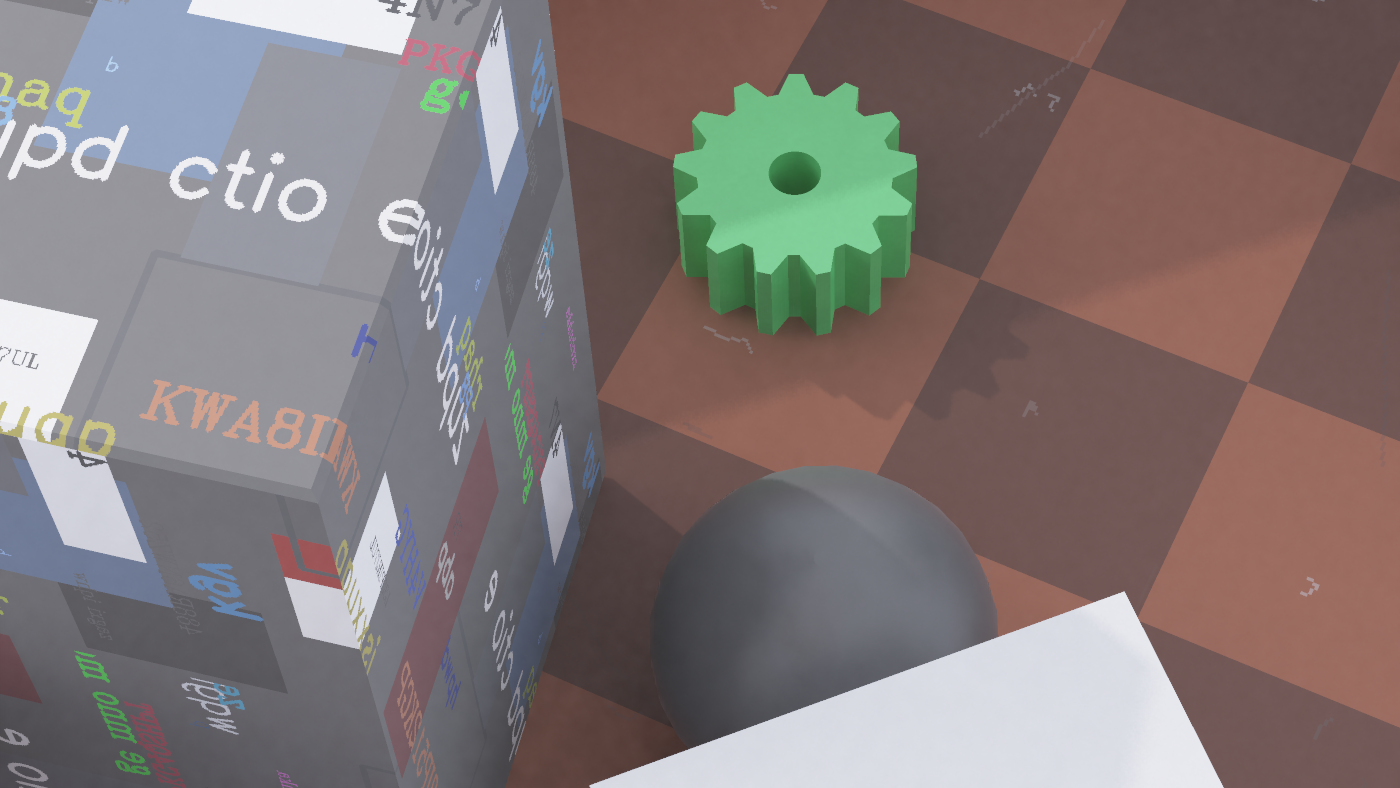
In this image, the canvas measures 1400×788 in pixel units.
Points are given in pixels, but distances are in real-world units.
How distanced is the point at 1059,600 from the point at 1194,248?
2.14 inches

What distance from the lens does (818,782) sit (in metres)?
0.320

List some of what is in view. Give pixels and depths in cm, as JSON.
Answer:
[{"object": "ball", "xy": [808, 598], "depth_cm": 35.1}]

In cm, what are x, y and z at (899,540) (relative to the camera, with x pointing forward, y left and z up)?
(35.6, -2.2, -1.6)

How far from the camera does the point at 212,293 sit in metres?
0.288

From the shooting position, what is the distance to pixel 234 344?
0.935 ft

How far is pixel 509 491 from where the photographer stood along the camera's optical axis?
1.154ft

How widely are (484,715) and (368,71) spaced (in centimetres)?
9.2

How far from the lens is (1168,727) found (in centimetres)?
32.2

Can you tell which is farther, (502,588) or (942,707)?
(502,588)

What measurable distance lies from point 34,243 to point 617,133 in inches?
5.91

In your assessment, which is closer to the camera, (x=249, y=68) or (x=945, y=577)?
(x=249, y=68)

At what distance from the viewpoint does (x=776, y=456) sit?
1.331 feet

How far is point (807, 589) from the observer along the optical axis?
35.2 cm

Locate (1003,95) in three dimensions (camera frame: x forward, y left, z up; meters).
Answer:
(0.433, -0.040, 0.040)

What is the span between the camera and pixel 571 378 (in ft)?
1.220

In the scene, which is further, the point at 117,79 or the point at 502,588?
the point at 502,588

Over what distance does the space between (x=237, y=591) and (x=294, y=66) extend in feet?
0.160
